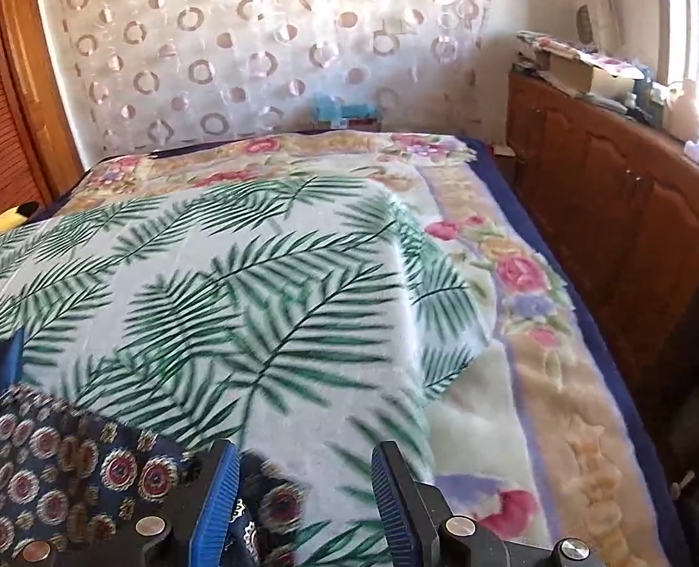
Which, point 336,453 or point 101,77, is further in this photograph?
point 101,77

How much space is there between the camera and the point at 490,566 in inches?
2.28

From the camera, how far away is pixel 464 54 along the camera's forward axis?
1707 millimetres

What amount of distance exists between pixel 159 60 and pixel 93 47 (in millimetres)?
428

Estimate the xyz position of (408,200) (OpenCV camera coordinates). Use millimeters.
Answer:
(147, -206, 960)

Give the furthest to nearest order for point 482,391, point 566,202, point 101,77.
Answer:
point 101,77, point 566,202, point 482,391

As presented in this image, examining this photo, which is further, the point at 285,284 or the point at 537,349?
the point at 537,349

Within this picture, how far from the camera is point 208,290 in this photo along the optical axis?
0.25 meters

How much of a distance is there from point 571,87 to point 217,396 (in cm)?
170.3

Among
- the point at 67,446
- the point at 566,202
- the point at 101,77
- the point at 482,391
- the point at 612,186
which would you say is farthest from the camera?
the point at 101,77

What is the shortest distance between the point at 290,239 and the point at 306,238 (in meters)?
0.01

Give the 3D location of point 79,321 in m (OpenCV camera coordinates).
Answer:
(-0.188, 0.020, 0.231)

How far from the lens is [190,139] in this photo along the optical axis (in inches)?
77.81

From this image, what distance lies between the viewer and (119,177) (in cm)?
122.2

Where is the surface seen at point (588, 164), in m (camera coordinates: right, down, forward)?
(0.871, -0.466, 1.218)

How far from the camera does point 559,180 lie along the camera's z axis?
1444 mm

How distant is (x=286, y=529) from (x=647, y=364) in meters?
1.24

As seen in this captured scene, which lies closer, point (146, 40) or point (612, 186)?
point (612, 186)

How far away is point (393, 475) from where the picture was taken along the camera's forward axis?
9.2 cm

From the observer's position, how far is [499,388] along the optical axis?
1.617ft

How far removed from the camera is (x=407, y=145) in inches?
50.82

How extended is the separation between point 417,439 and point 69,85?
253.8 centimetres

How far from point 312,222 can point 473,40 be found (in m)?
1.92
